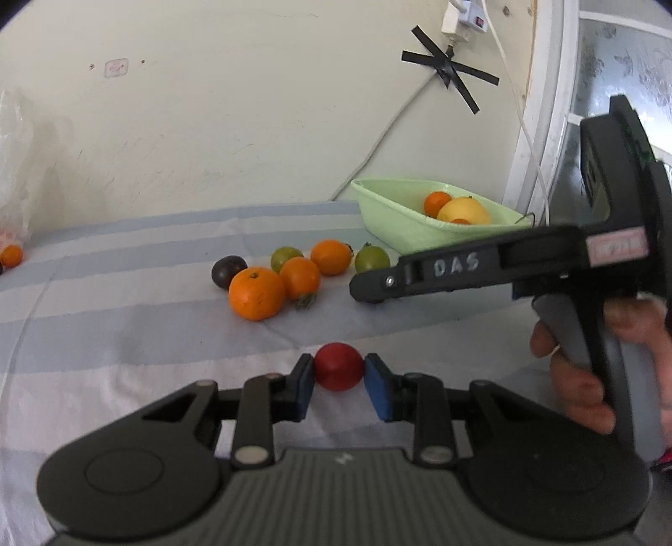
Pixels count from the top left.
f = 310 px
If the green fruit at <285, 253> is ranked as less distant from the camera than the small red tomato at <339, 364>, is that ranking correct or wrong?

Wrong

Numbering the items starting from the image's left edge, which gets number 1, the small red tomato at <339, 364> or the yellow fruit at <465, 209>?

The small red tomato

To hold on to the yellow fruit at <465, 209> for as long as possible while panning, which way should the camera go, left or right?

Right

